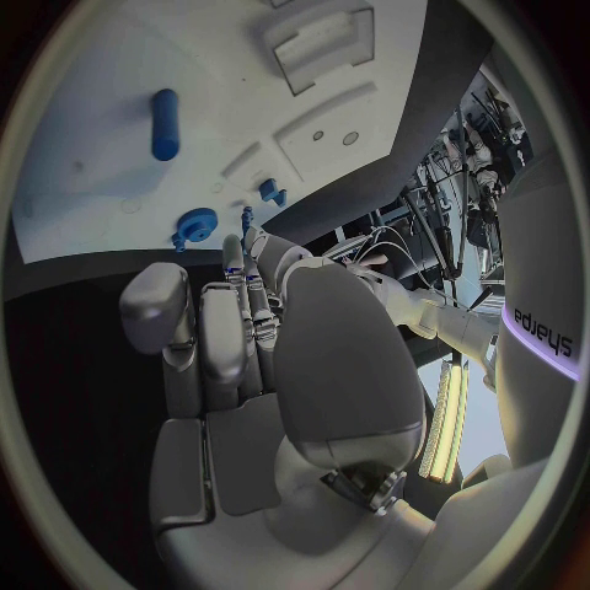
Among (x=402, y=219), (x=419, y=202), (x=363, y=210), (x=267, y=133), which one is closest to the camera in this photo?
(x=267, y=133)

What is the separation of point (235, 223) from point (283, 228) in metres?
0.170

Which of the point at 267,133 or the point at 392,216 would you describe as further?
the point at 392,216

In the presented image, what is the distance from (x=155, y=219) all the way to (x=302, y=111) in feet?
0.652

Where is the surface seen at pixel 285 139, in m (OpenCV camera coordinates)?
(-0.005, -0.134, 0.149)

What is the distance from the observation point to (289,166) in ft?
0.647

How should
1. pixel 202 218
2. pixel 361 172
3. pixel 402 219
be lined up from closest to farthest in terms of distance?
pixel 202 218 < pixel 361 172 < pixel 402 219

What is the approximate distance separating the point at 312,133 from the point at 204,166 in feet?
0.394

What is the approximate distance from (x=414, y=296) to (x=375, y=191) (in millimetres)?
263

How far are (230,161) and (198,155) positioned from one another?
38 mm

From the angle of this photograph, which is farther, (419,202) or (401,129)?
(419,202)

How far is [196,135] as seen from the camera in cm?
10.2

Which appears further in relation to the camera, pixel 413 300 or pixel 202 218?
pixel 413 300

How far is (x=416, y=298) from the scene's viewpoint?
1.223 ft

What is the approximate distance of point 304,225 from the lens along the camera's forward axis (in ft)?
1.570

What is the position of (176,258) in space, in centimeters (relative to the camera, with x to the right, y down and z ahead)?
(-22.6, -5.7, 28.0)

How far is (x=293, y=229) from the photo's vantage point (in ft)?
1.546

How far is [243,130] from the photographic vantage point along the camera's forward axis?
122mm

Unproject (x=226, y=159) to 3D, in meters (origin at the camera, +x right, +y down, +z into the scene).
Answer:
(-0.067, -0.114, 0.145)

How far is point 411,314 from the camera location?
14.29 inches

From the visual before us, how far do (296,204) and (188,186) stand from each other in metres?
0.228

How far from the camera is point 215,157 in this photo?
136 mm

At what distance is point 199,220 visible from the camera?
0.204m
